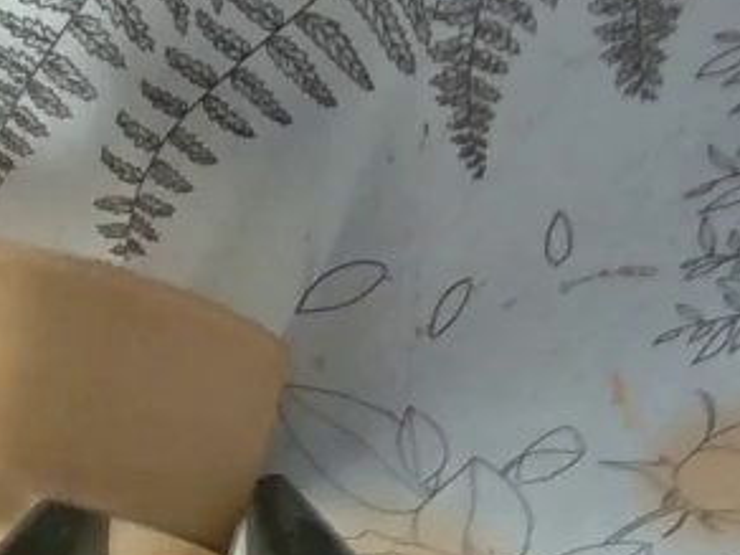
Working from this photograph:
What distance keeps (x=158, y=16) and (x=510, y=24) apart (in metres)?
0.039

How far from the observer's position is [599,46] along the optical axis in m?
0.124

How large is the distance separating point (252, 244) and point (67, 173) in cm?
2.5

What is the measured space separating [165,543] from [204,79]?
0.223ft

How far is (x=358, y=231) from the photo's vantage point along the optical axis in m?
0.135

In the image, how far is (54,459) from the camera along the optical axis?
132 millimetres

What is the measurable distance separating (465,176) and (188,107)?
0.033 m

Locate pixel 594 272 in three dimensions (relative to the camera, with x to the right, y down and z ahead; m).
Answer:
(0.025, 0.000, 0.134)

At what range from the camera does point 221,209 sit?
0.135 m

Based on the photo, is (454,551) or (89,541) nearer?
(89,541)

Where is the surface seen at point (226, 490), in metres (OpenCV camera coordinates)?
(-0.019, 0.028, 0.141)

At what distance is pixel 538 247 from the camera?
0.134 m

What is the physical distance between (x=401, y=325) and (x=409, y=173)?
0.065ft

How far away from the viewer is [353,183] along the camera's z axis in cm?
13.3

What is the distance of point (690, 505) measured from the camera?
0.146 m

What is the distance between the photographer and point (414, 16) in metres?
0.124

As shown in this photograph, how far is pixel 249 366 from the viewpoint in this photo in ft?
0.453

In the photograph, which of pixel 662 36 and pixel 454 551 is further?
pixel 454 551

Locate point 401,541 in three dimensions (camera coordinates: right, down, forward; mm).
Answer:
(4, 37, 153)

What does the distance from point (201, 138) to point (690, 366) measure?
64 mm
